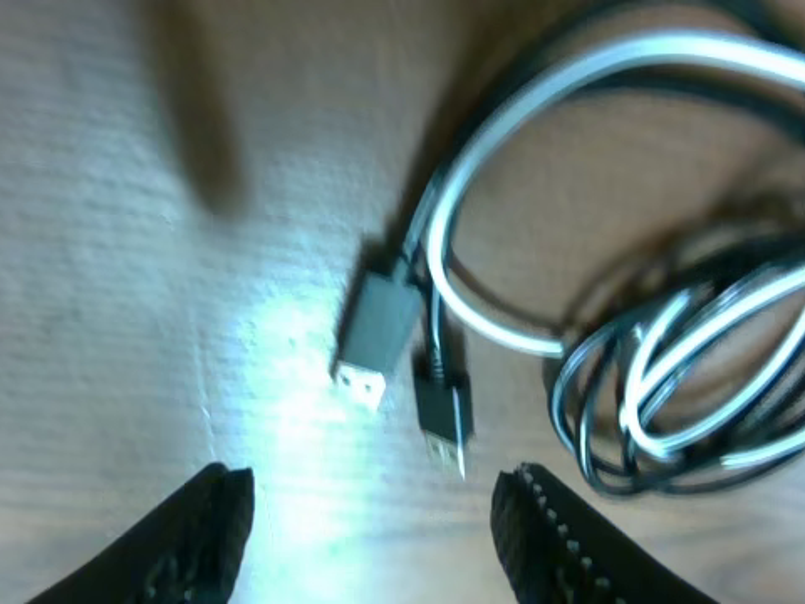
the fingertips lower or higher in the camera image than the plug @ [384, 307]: lower
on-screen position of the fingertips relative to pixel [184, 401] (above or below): below
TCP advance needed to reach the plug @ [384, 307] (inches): 2
